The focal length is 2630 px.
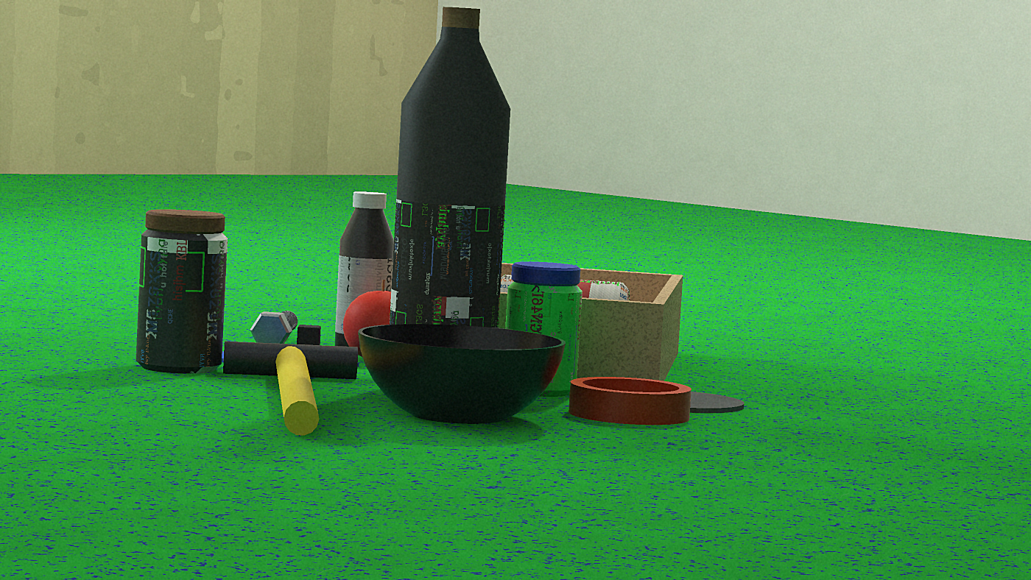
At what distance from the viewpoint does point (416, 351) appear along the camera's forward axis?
192.6cm

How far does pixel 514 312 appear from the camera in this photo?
7.033ft

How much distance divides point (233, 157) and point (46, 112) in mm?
453

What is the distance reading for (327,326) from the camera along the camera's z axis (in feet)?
8.405

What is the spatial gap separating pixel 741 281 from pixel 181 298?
51.83 inches

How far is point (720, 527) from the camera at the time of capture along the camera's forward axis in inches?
63.00

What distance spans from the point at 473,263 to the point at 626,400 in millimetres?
176

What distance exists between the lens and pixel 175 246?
2141 millimetres

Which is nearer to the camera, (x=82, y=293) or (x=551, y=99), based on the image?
(x=82, y=293)

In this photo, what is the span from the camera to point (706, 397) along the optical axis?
216.9 cm

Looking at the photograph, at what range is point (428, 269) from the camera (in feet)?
6.847

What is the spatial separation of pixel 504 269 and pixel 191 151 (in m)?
2.556

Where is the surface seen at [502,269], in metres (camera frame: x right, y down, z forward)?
(-0.012, -0.019, 2.508)

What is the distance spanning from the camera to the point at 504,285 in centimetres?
233.7

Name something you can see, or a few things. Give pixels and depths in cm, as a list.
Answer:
- block (308, 335): 236.7 cm
- bolt (274, 327): 235.5 cm

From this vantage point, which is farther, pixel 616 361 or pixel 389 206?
pixel 389 206

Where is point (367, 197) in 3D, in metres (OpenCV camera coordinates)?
(-0.134, -0.083, 2.368)
